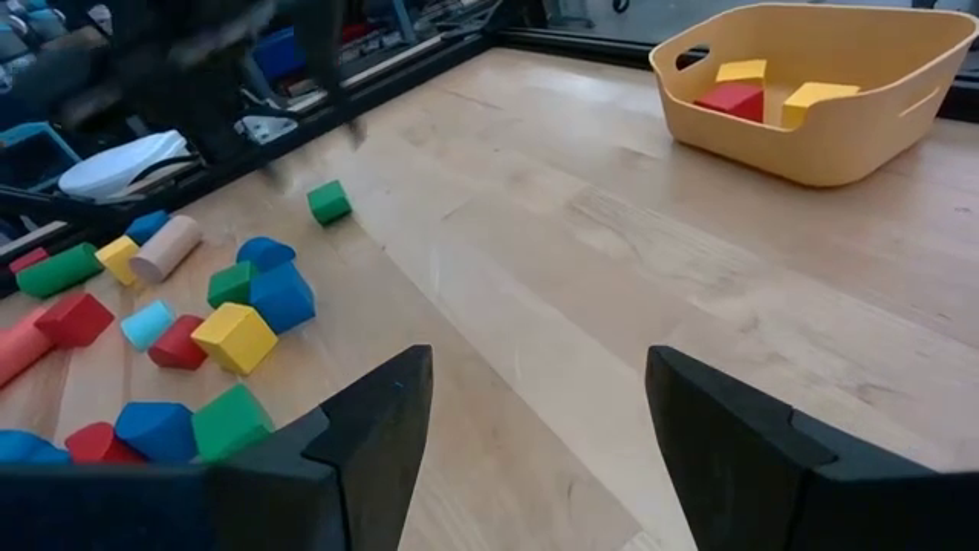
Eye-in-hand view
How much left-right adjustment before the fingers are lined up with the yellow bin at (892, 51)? 22.2 centimetres right.
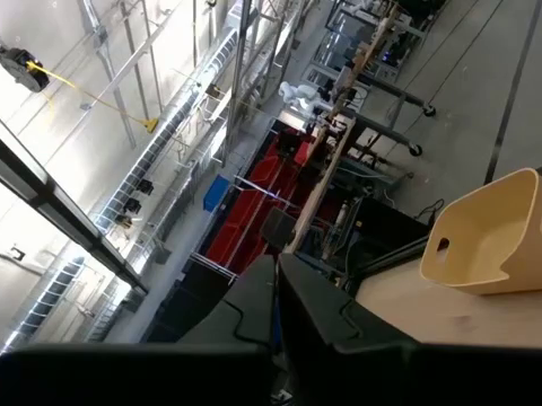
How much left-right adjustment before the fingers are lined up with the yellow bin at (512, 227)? 29.3 centimetres right.
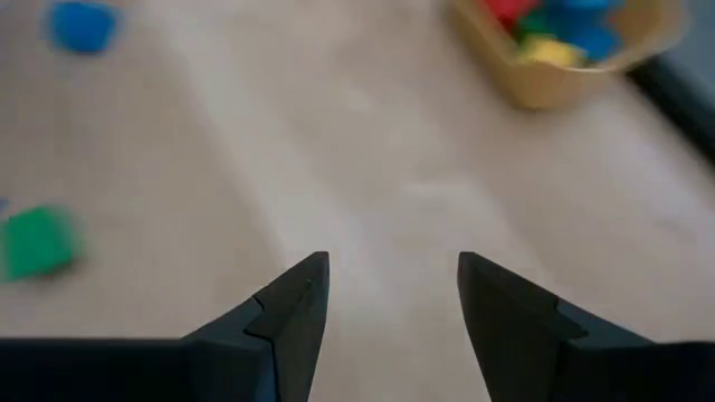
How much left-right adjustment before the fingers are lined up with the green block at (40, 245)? 19.1 centimetres left.
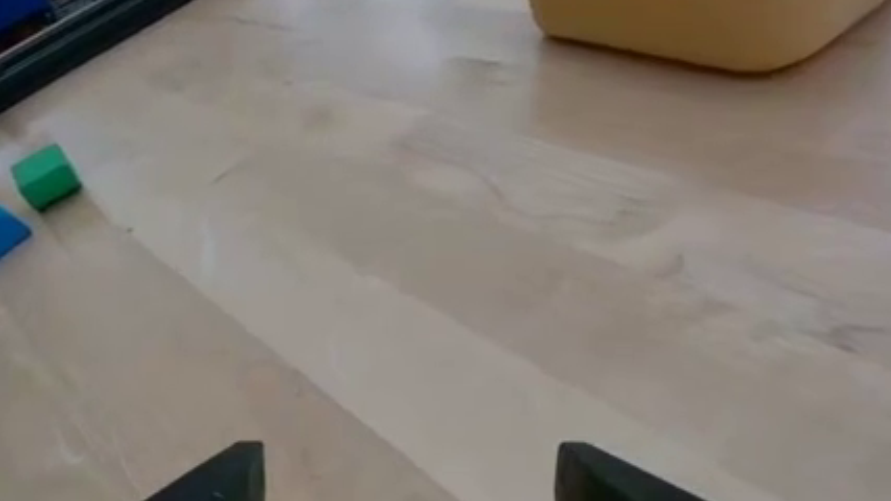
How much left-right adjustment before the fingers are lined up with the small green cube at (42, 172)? 17.7 centimetres left.
